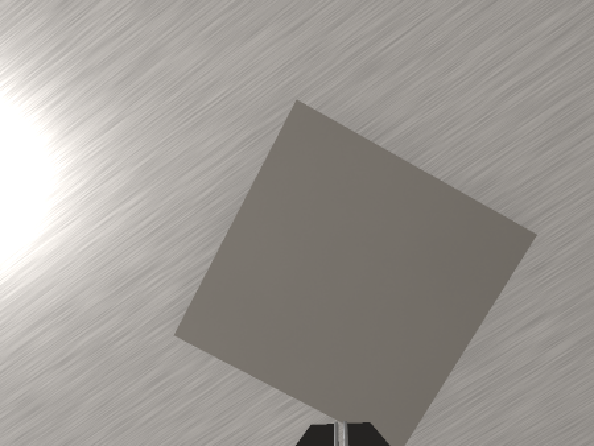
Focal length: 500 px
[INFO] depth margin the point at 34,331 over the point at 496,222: 24mm
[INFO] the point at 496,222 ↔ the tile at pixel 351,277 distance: 46mm
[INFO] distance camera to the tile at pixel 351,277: 152mm
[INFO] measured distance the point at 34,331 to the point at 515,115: 167mm
